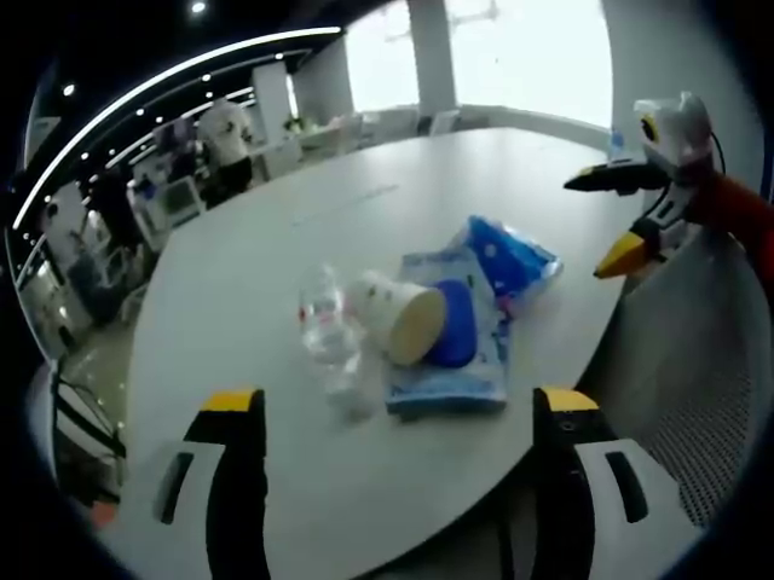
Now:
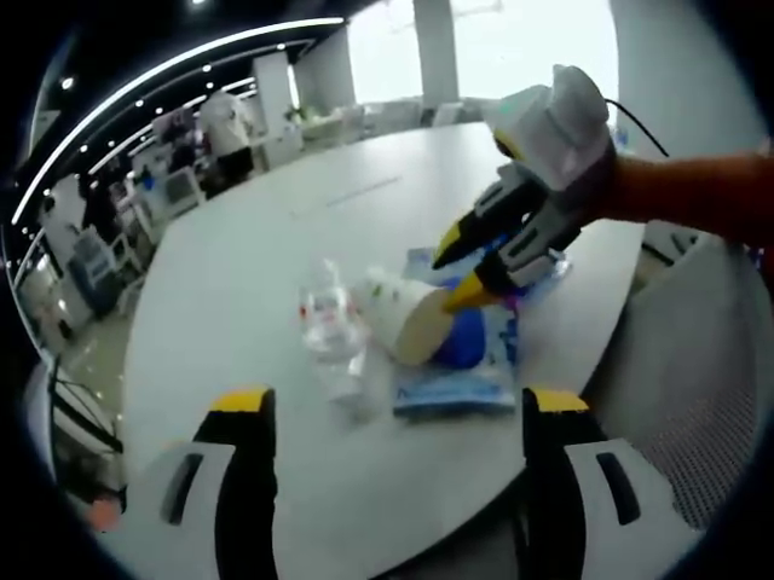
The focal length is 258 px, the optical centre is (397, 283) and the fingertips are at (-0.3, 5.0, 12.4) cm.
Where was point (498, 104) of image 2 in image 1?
[494, 111]
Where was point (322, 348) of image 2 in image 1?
[319, 349]
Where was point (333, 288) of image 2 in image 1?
[330, 291]
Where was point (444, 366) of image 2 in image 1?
[437, 365]
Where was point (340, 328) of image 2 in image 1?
[337, 329]
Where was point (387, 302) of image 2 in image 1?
[381, 304]
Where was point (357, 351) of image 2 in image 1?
[353, 351]
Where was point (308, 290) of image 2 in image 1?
[307, 293]
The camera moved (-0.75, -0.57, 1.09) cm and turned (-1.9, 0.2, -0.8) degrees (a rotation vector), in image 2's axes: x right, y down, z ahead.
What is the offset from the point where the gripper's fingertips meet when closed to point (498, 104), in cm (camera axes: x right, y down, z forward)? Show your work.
Match in image 1: (494, 111)
Lens distortion: too large to triangulate
Estimated depth: about 12.5 cm
Right of the camera: about 6.4 cm
Down from the camera: about -11.4 cm
Offset = (right, down, depth) - fingertips = (6.4, -11.4, 12.5) - (-0.3, 5.0, 12.4) = (6.7, -16.4, 0.1) cm
Would closing now pinch that exact spot? no
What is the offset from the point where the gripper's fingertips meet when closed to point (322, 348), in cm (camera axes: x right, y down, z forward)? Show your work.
Match in image 1: (319, 349)
Lens distortion: small
With the camera's turn undone = (319, 349) rotated by (1.9, -0.2, 0.8) degrees = (318, 339)
Disparity in y = 339 - 348 = -9 px, too small to triangulate
Estimated depth: about 22.6 cm
Right of the camera: about -6.9 cm
Down from the camera: about 6.0 cm
Offset = (right, down, depth) - fingertips = (-6.9, 6.0, 22.6) - (-0.3, 5.0, 12.4) = (-6.6, 1.0, 10.2) cm
Would closing now pinch that exact spot? no
